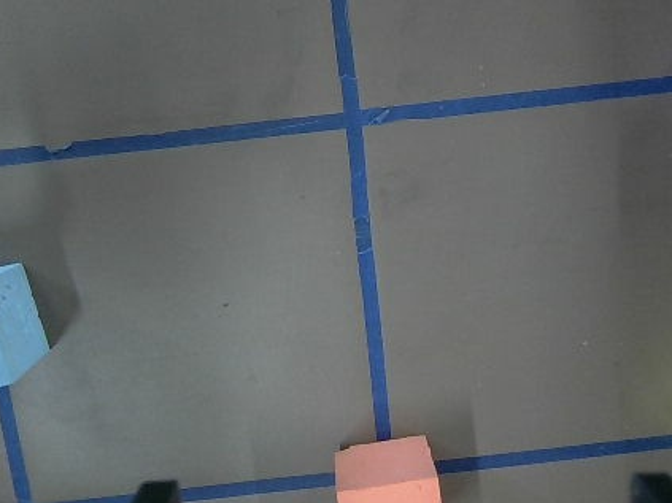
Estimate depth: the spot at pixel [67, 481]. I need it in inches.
19.7 in
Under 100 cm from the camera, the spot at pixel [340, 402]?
yes
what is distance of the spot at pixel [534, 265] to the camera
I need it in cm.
46.9 cm
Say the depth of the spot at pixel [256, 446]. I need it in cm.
49.5 cm
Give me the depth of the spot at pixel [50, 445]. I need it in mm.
495 mm
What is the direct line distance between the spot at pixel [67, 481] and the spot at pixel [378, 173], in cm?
29.2 cm
